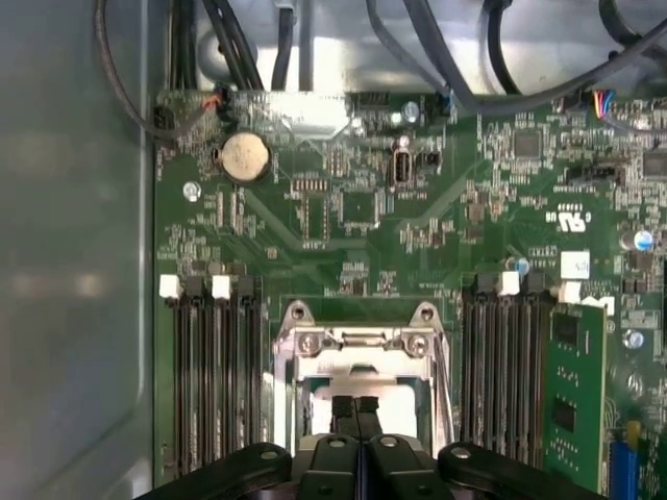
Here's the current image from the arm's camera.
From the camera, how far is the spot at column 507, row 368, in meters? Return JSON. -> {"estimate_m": 0.178}
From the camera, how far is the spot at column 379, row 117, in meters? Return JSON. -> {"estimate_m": 0.180}
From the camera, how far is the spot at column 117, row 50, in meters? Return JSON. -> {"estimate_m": 0.150}
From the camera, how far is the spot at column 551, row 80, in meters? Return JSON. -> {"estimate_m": 0.194}
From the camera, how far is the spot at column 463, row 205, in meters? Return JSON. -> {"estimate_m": 0.180}
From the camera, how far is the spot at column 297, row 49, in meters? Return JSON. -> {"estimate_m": 0.194}
